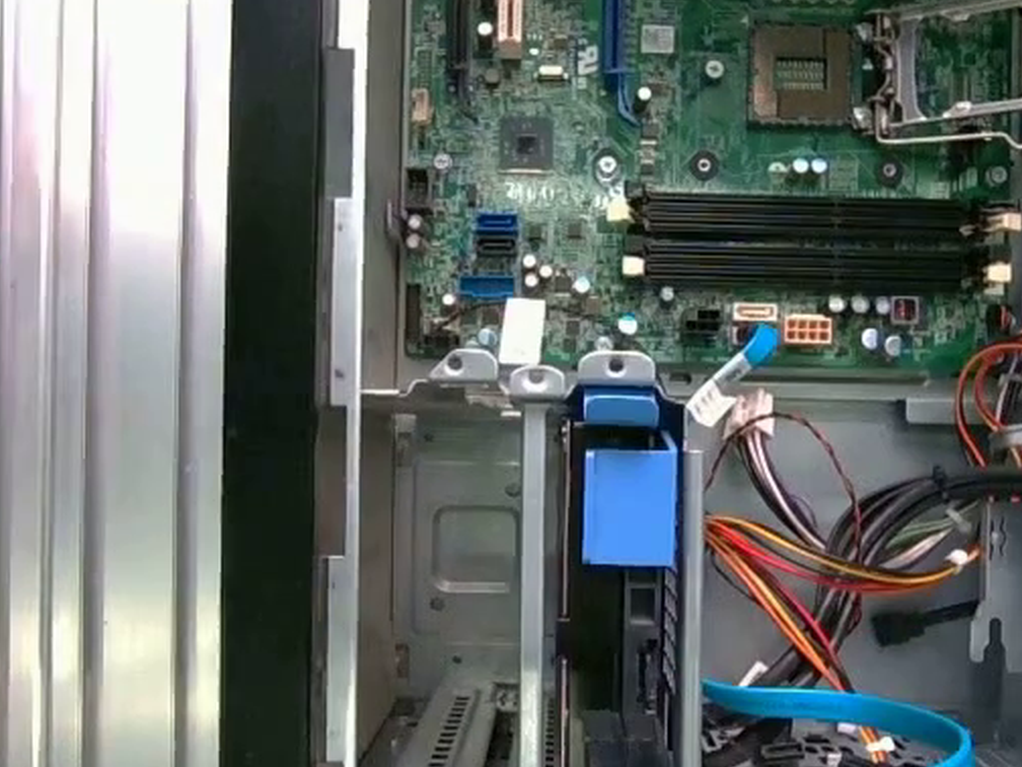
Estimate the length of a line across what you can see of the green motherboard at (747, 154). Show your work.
Actual span ≈ 24.1 cm
Edges: (409, 151), (1009, 158)
Span in pixels = √((1009 - 409)² + (158 - 151)²) = 600 px
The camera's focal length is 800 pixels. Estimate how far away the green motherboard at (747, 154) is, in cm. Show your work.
Distance from the camera = focal length × actual span / span in pixels = 800 × 24.1 / 600 = 32.1 cm
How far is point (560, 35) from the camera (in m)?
0.319
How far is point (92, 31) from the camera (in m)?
0.338
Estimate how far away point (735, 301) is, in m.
0.320
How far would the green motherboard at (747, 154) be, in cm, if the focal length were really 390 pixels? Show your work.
Distance from the camera = focal length × actual span / span in pixels = 390 × 24.1 / 600 = 15.7 cm
